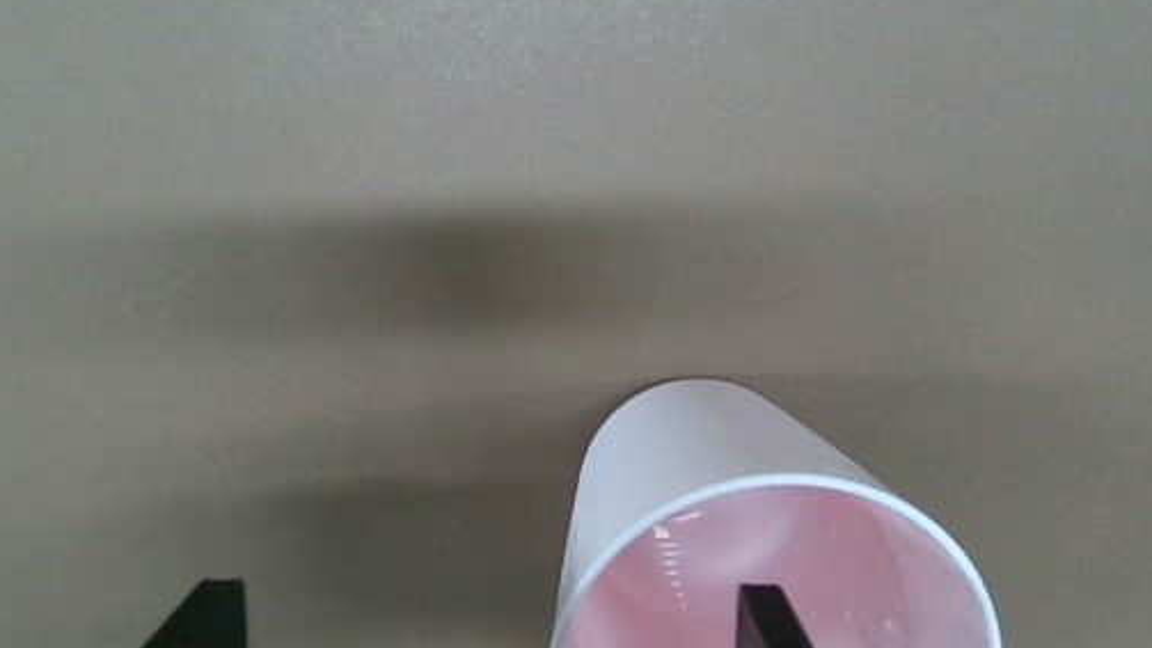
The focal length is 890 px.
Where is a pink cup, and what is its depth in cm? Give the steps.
Location: (708, 493)
Edges: (559, 596), (988, 596)
Size in pixels = 988 - 559 = 429 px
True size ~ 7.1 cm
Distance from the camera = focal length * true size / size in pixels = 890 * 7.1 / 429 = 14.7 cm
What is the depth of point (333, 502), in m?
0.220
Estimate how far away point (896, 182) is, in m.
0.210
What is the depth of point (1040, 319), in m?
0.218
